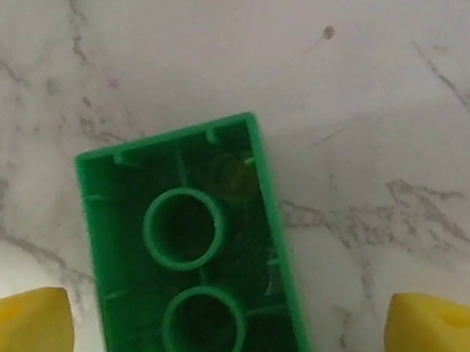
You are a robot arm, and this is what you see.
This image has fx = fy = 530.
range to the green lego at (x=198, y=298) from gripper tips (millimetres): 10
